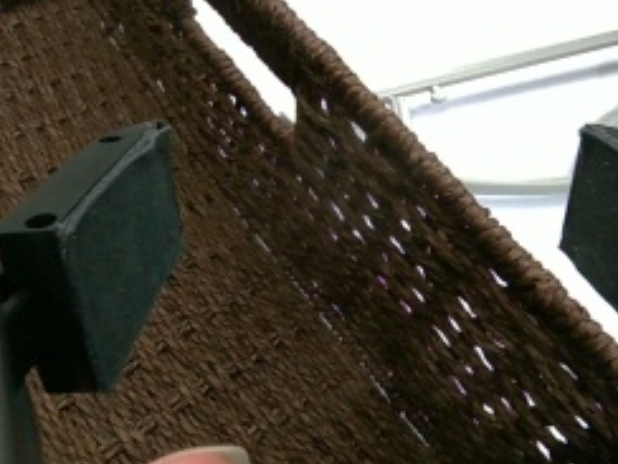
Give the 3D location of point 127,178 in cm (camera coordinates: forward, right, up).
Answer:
(9.0, -2.9, 0.9)

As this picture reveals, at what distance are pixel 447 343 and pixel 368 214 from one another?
0.05 meters

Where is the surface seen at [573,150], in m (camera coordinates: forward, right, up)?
(0.316, 0.158, 0.048)

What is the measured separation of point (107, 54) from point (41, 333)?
0.26m

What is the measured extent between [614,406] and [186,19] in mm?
210

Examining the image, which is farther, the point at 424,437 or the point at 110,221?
the point at 424,437

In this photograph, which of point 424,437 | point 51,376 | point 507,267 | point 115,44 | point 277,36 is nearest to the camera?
point 51,376

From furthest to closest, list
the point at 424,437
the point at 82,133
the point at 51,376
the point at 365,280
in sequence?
the point at 82,133 > the point at 424,437 > the point at 365,280 > the point at 51,376

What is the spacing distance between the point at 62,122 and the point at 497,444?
9.58 inches

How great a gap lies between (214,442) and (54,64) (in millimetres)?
213

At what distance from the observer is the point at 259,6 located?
172 mm

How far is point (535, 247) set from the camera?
0.28 m

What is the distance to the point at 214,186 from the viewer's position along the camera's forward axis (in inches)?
10.63

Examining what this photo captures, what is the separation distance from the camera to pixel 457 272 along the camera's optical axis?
15.4cm

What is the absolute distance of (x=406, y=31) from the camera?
1.158ft

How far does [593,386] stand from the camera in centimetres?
12.9

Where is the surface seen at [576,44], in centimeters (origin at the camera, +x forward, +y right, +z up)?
(37.1, 18.9, 13.2)

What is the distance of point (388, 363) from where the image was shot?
0.22m

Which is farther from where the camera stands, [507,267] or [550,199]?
[550,199]

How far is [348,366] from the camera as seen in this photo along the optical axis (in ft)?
0.77

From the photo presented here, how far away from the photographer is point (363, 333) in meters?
0.23

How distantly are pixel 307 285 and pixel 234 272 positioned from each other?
3.4 cm

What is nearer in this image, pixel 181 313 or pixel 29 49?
pixel 181 313
